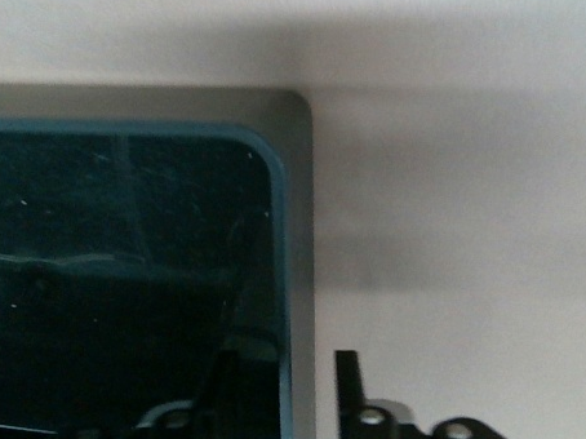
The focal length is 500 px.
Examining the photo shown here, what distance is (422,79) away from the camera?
8.22 inches

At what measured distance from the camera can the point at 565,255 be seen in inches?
8.95

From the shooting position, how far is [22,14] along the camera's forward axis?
0.759 ft

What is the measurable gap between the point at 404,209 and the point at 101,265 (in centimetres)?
15.1

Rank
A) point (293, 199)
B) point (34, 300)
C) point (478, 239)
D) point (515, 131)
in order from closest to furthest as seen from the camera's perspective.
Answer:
point (293, 199) → point (515, 131) → point (478, 239) → point (34, 300)

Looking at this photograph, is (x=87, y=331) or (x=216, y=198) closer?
(x=216, y=198)

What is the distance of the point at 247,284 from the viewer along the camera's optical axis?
24.5cm

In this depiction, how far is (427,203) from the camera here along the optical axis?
230mm

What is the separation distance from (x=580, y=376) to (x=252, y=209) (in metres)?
0.188

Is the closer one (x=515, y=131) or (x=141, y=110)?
(x=141, y=110)

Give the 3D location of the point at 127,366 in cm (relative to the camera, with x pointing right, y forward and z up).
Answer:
(-8.7, 27.2, -7.7)

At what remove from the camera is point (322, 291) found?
10.27 inches

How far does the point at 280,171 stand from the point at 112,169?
0.443 feet

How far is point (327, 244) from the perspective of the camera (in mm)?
250

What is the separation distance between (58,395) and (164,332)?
0.063 meters

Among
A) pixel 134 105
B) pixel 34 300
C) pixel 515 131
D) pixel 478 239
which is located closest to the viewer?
pixel 134 105

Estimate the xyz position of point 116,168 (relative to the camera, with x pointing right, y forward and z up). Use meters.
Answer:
(-0.079, 0.229, 0.023)

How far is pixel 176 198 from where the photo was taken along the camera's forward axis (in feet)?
0.755

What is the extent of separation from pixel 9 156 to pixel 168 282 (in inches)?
3.68

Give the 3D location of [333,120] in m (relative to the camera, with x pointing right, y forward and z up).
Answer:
(0.019, 0.224, 0.045)

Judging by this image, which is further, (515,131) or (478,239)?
(478,239)

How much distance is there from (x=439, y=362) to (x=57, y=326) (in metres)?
0.204

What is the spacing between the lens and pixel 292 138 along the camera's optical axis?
0.149 m
